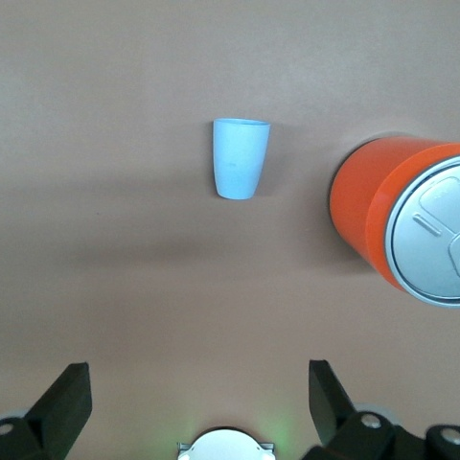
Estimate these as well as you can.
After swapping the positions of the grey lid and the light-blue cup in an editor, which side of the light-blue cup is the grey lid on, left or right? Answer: Left
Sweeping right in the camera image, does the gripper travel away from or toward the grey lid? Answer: Toward
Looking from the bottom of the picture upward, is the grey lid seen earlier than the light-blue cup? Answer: Yes
